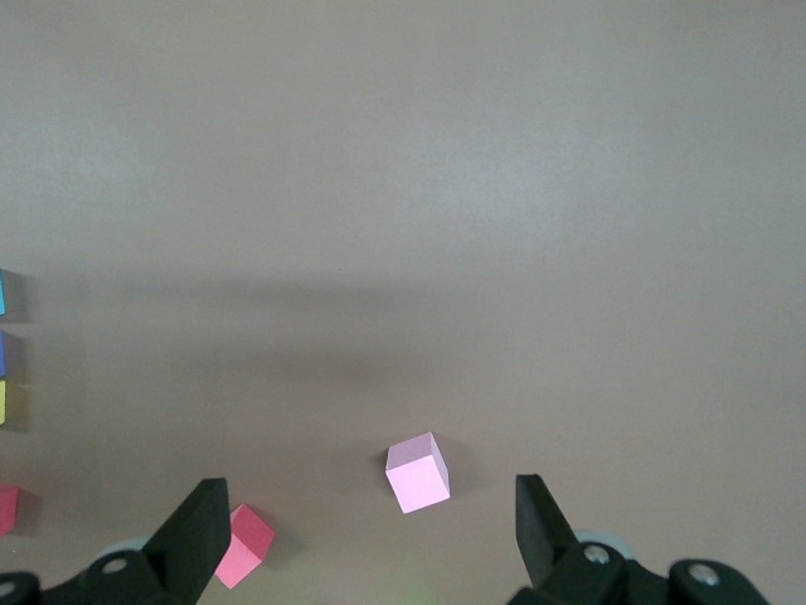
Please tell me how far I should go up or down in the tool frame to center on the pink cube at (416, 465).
17.5 centimetres down
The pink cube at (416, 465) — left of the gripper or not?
no
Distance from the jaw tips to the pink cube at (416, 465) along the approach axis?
around 38.8 centimetres
